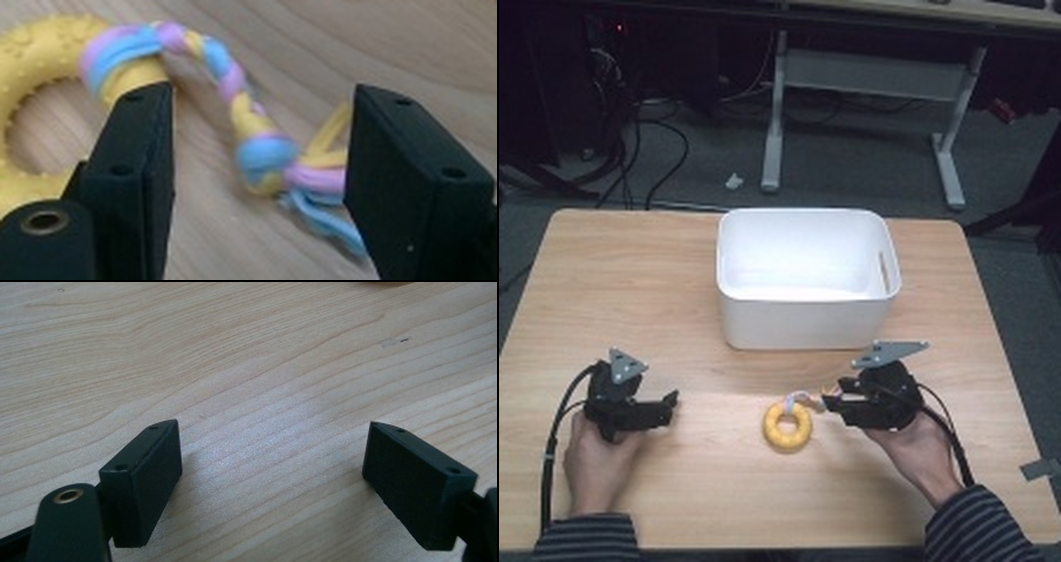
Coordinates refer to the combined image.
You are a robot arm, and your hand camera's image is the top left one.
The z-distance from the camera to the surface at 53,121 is 6.8 inches.
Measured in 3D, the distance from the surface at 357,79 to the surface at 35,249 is 5.1 inches.
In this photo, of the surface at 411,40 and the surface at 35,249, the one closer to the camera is the surface at 35,249.
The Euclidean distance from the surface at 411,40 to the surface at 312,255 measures 3.0 inches.
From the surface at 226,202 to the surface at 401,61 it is 2.8 inches.
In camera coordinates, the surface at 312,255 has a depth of 6.2 inches.
